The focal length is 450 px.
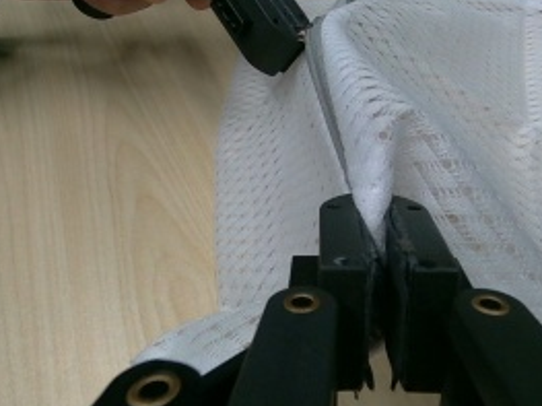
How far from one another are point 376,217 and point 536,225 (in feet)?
0.366

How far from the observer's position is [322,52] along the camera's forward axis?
0.532 feet

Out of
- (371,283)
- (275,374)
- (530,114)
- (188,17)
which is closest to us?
(275,374)

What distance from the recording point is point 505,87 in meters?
0.217

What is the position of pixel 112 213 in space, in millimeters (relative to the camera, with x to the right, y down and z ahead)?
(-70, 5, 212)

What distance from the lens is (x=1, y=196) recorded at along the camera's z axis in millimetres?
229

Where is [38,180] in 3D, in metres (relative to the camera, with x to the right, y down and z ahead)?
(-0.113, -0.011, 0.234)

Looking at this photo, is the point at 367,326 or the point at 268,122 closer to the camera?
the point at 367,326

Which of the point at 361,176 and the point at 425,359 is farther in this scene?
the point at 361,176

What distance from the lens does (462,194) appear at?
12.1cm

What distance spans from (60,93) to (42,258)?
0.400ft

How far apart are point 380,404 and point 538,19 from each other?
24.1cm

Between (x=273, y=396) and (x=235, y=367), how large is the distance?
16 millimetres

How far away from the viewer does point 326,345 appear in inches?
2.37

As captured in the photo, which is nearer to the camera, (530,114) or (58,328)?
(58,328)

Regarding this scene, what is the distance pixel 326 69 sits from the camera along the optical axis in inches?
6.06

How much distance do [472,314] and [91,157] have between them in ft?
0.708

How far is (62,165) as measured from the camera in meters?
0.238

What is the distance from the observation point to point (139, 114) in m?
0.257

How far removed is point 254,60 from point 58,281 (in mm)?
120

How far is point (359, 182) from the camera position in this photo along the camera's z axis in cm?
10.3

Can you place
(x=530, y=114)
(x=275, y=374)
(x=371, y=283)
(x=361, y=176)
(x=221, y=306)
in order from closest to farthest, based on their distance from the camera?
(x=275, y=374), (x=371, y=283), (x=361, y=176), (x=221, y=306), (x=530, y=114)

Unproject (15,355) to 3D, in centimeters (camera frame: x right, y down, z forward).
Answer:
(-9.1, 5.5, 17.3)
